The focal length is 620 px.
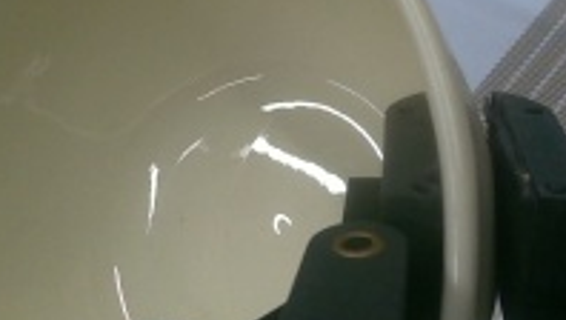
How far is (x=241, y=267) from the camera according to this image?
0.563 feet

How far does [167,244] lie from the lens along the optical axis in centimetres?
18.0

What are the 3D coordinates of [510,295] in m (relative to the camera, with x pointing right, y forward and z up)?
(0.029, 0.077, -0.017)

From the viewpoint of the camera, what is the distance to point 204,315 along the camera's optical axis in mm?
173

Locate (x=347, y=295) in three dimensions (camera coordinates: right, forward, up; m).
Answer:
(0.007, 0.064, -0.014)

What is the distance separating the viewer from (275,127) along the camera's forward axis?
173 millimetres

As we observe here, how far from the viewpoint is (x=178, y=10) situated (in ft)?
0.564

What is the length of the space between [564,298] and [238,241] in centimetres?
11.0

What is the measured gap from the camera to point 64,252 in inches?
7.27

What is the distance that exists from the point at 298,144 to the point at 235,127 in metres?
0.019

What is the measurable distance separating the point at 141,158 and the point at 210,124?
2.2 centimetres

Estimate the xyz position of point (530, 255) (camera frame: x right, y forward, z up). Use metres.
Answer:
(0.030, 0.072, -0.012)

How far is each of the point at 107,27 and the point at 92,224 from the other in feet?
0.178

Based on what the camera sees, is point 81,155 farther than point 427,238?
Yes

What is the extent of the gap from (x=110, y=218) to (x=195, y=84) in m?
0.044

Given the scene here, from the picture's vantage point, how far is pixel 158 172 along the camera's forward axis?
0.602ft

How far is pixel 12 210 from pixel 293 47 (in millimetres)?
87

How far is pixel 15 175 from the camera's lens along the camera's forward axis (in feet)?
0.606

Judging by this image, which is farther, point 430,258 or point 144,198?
point 144,198

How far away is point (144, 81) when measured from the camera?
18.2 cm

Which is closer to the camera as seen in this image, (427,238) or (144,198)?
(427,238)
